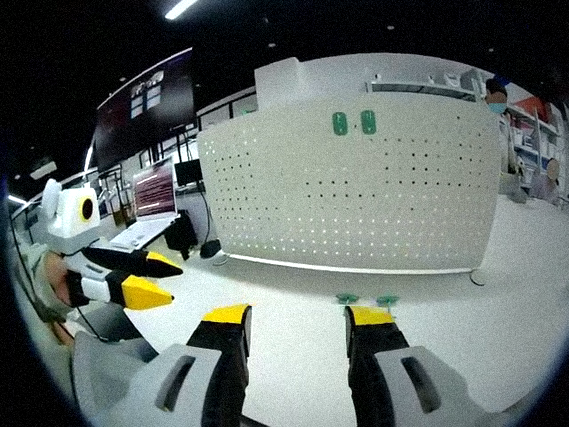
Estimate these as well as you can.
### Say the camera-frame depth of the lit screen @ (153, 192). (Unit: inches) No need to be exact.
25 inches.

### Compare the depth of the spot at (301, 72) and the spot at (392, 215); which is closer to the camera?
The spot at (392, 215).

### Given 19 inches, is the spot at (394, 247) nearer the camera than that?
Yes.

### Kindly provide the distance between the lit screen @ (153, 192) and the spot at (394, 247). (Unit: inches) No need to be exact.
34 inches.

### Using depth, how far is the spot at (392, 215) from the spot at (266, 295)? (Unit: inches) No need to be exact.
12 inches.

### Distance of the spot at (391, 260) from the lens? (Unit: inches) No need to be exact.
14 inches.

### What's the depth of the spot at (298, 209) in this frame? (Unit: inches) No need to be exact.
16 inches.

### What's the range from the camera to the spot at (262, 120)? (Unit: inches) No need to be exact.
14 inches.

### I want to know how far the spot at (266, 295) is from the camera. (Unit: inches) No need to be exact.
14 inches.

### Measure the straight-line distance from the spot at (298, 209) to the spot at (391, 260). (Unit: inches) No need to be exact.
9 inches.

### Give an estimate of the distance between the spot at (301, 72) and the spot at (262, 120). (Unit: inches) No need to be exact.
110 inches.

